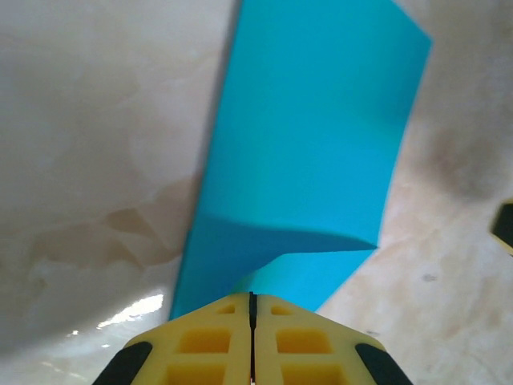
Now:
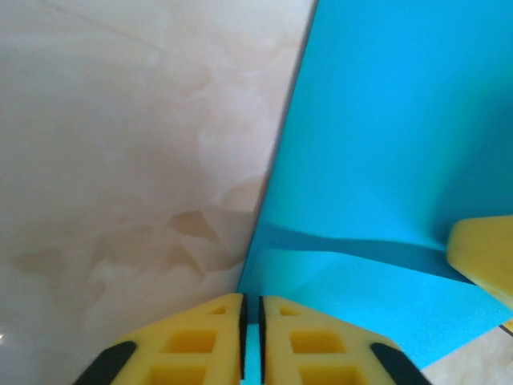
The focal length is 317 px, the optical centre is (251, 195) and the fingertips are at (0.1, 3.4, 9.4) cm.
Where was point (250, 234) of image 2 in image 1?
[187, 228]
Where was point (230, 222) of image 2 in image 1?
[165, 218]
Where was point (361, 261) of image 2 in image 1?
[301, 250]
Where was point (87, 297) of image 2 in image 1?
[27, 294]
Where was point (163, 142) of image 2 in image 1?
[95, 146]
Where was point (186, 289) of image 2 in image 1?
[126, 283]
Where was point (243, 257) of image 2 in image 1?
[181, 250]
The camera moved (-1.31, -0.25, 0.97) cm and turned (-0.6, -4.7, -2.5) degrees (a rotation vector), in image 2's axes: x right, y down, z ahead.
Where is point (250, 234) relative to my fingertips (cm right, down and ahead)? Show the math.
Same point in image 1: (187, 228)
Lens distortion: small
Without the rotation = (187, 228) rotated by (0.6, 4.7, 2.5) degrees = (212, 222)
Shift in x = 212 - 250 = -38 px
Pixels from centre = 212 - 251 = -39 px
Depth = (focal length * move right - pixels from centre * move ahead) / shift = (317 * (-1.31) - (-39) * 0.97) / (-38) = (-415.27 - (-37.83)) / (-38) = -377.44 / (-38) = 9.9 cm
Right of the camera = (x - centre x) * depth / focal length = (250 - 251) * 9.9 / 317 = 0.0 cm
Down from the camera = (y - centre y) * depth / focal length = (234 - 195) * 9.9 / 317 = 1.2 cm
From the fingertips = (right, down, depth) - fingertips = (0.0, 1.2, 9.9) - (0.1, 3.4, 9.4) = (-0.1, -2.2, 0.5) cm
Would closing now pinch that exact spot? maybe
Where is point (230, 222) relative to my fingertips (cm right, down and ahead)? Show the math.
Same point in image 1: (165, 218)
Lens distortion: small
Without the rotation = (165, 218) rotated by (0.6, 4.7, 2.5) degrees = (192, 211)
Shift in x = 192 - 230 = -38 px
Pixels from centre = 192 - 251 = -59 px
Depth = (focal length * move right - pixels from centre * move ahead) / shift = (317 * (-1.31) - (-59) * 0.97) / (-38) = (-415.27 - (-57.23)) / (-38) = -358.04 / (-38) = 9.4 cm
Right of the camera = (x - centre x) * depth / focal length = (230 - 251) * 9.4 / 317 = -0.6 cm
Down from the camera = (y - centre y) * depth / focal length = (222 - 195) * 9.4 / 317 = 0.8 cm
From the fingertips = (right, down, depth) - fingertips = (-0.6, 0.8, 9.4) - (0.1, 3.4, 9.4) = (-0.7, -2.6, 0.0) cm
Would closing now pinch that exact spot? no
